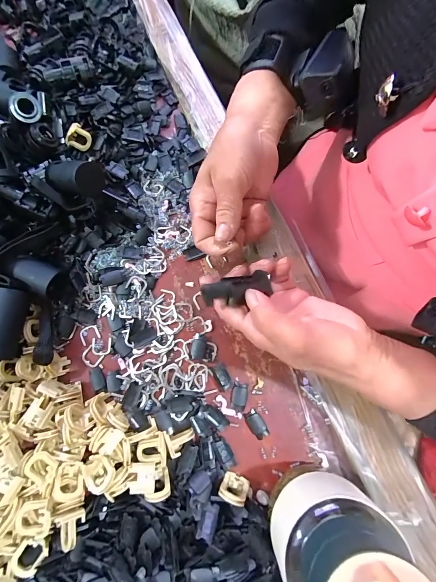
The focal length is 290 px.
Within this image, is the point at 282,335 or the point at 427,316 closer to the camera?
the point at 282,335

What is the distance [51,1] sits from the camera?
35.8 cm

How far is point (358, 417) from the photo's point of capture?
0.845 feet

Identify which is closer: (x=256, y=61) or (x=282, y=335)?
(x=282, y=335)

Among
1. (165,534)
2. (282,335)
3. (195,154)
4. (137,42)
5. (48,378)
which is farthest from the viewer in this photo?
(137,42)

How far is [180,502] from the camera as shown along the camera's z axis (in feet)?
0.783

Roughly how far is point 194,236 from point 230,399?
15.0 cm

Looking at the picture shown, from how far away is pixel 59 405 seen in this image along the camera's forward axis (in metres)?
0.249

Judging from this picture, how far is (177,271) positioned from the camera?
0.297m

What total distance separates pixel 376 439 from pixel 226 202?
0.744 ft

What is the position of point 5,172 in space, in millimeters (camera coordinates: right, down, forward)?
(-192, -107, 240)

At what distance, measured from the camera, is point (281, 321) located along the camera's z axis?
19.8 centimetres

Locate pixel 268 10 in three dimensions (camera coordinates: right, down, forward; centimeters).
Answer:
(4.2, -24.1, 24.2)

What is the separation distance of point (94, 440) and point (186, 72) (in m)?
0.402

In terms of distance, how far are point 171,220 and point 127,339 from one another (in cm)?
13.2

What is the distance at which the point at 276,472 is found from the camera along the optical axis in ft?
0.851

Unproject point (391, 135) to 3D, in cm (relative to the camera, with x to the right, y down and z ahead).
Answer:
(10.3, -9.4, 17.9)

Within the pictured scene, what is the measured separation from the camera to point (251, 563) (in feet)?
0.745

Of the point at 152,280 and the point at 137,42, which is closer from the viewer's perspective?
the point at 152,280

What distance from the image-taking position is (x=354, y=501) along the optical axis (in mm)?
198

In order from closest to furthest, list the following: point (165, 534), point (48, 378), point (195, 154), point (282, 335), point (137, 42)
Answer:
point (282, 335)
point (165, 534)
point (48, 378)
point (195, 154)
point (137, 42)

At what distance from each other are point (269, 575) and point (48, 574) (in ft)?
0.536

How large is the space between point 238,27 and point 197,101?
0.137 meters
